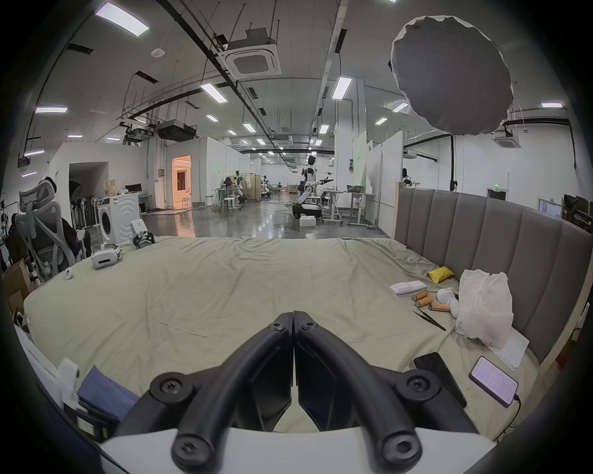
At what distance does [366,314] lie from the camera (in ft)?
1.37

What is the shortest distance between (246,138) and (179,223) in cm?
496.0

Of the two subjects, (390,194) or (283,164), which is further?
(283,164)

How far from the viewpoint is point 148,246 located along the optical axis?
2.738 ft

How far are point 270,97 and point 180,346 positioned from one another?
7824 millimetres

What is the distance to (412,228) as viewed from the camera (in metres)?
0.83

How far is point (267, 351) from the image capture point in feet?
0.22

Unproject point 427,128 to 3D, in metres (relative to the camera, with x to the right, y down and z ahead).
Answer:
(5.774, -4.829, 5.309)

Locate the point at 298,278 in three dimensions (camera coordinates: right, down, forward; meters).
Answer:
(0.006, 0.144, 0.607)

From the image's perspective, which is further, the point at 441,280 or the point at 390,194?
the point at 390,194

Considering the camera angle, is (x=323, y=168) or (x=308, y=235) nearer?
(x=308, y=235)

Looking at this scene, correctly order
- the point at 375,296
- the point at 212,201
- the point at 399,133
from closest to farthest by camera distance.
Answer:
1. the point at 375,296
2. the point at 399,133
3. the point at 212,201

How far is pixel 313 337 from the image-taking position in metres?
0.07

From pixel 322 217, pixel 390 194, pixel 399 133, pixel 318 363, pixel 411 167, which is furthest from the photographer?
pixel 411 167

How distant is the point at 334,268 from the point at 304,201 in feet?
11.97

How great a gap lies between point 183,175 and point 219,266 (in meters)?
7.58

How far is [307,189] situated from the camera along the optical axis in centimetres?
399.4

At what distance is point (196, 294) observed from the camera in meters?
0.47

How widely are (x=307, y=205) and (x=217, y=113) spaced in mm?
5891

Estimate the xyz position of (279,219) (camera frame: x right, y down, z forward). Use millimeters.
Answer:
(-407, -420, 4144)

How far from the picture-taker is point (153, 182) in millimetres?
5348

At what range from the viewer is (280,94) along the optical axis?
536.1cm

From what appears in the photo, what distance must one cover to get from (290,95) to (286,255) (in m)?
7.28
